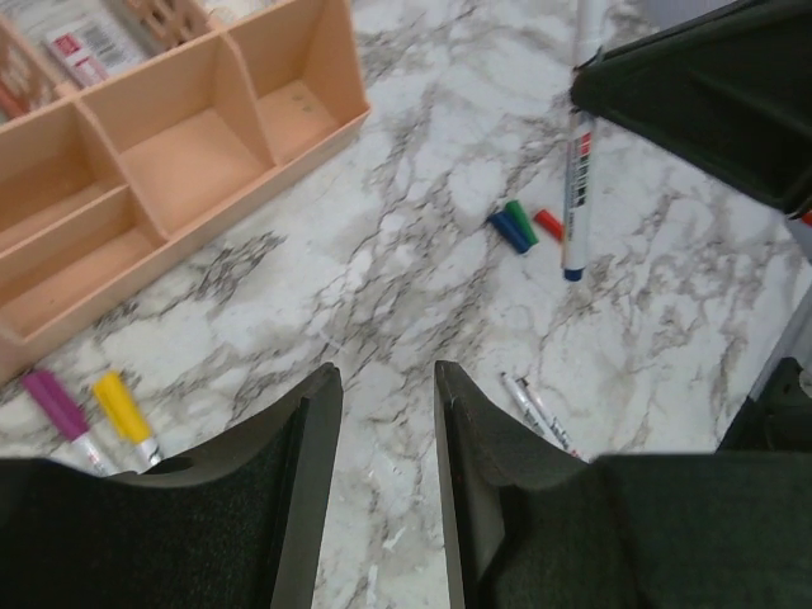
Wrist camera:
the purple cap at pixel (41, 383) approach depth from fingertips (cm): 5.1
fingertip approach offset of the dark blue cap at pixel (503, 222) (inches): 9.2
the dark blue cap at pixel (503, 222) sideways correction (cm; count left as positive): -8.4
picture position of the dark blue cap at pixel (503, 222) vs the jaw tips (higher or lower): higher
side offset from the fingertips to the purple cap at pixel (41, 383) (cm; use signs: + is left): 17.8
